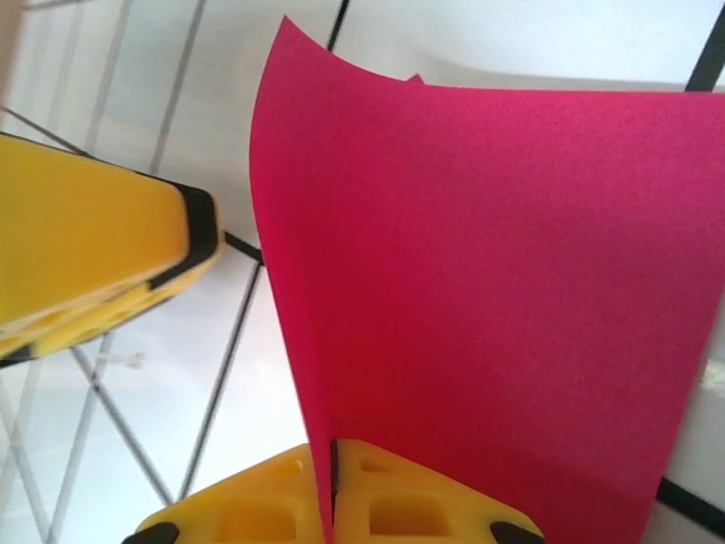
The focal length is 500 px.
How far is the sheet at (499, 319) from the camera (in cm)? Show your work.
Real size ~ 9.3 cm
Edge pixels: (269, 280), (704, 354)
Size in the image = sqrt((704 - 269)**2 + (354 - 280)**2) = 441 px
Depth = focal length * real size / size in the image = 500 * 9.3 / 441 = 10.5 cm
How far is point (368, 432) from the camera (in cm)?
11.1
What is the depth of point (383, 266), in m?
0.114
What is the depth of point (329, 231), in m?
0.125
